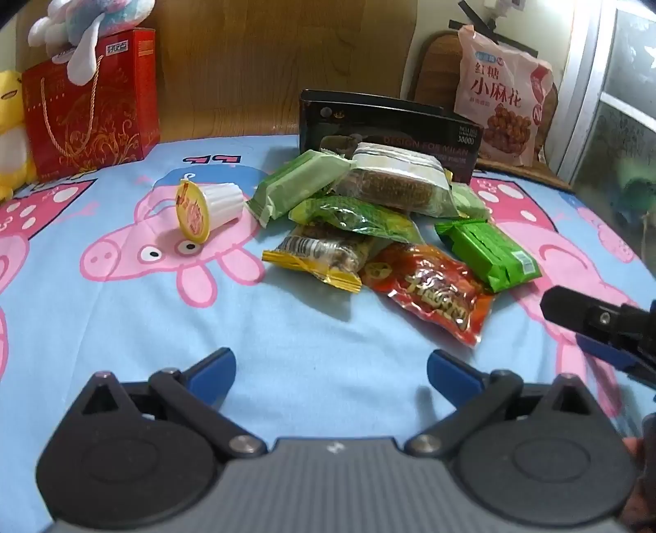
<question>Depth estimate for the spot at pixel column 95, row 327, please.
A: 26.5 centimetres
B: 14.2 centimetres</question>
<answer>B</answer>
<question>Depth estimate for the spot at pixel column 225, row 331, please.
A: 32.6 centimetres
B: 67.6 centimetres
C: 15.8 centimetres</question>
<answer>C</answer>
<question>Depth estimate for the spot at pixel column 218, row 358, please.
A: 6.7 centimetres
B: 11.8 centimetres</question>
<answer>B</answer>
<question>Depth estimate for the spot at pixel column 188, row 318, please.
A: 27.5 centimetres
B: 15.9 centimetres
C: 47.5 centimetres
D: 9.2 centimetres</question>
<answer>B</answer>
<question>Depth estimate for the spot at pixel column 142, row 267, please.
A: 18.3 centimetres
B: 35.0 centimetres
C: 66.8 centimetres</question>
<answer>A</answer>
<question>Depth estimate for the spot at pixel column 337, row 279, please.
A: 17.7 centimetres
B: 9.9 centimetres</question>
<answer>A</answer>
